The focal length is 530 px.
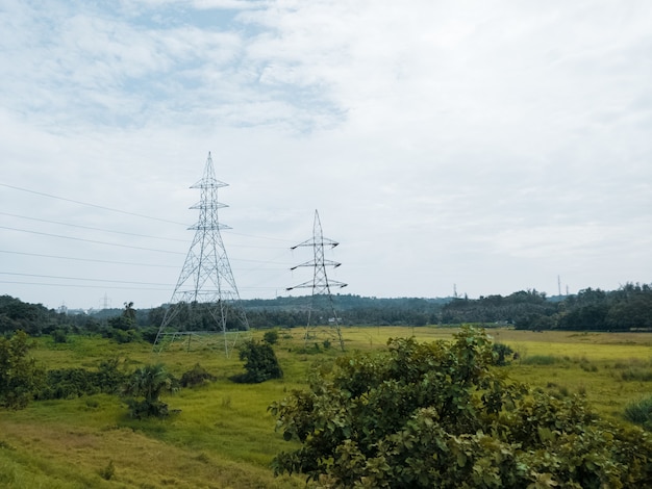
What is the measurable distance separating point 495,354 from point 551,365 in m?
43.3

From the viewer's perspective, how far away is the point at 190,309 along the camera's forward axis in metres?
63.2

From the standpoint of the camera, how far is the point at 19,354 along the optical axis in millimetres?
24516

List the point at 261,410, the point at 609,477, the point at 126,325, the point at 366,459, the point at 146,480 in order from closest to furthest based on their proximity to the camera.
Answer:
the point at 609,477 → the point at 366,459 → the point at 146,480 → the point at 261,410 → the point at 126,325

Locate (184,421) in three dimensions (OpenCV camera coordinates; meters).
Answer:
(-6.98, 8.78, 26.09)

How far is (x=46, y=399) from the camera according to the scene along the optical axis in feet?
106

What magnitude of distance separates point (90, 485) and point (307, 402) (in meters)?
11.2

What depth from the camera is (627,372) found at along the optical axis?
3997 centimetres

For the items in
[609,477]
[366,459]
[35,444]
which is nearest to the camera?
[609,477]

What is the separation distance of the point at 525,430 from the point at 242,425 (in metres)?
19.5

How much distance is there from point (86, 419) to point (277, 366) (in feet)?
49.8

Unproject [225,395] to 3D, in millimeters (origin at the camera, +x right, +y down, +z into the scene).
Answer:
(-6201, 9350, 32562)

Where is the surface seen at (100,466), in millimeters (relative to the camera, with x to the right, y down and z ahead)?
(-7864, 7755, 18406)

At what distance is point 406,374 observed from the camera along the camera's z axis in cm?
859

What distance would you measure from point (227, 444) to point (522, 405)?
55.1 ft

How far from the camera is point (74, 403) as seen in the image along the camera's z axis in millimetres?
30984

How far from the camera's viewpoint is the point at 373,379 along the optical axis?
8938 millimetres

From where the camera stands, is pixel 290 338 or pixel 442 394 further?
pixel 290 338

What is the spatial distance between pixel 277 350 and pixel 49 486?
42.5 metres

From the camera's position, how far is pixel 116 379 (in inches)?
1417

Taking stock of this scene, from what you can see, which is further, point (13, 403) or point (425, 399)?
point (13, 403)

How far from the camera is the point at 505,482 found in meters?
6.19

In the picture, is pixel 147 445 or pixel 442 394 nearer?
pixel 442 394
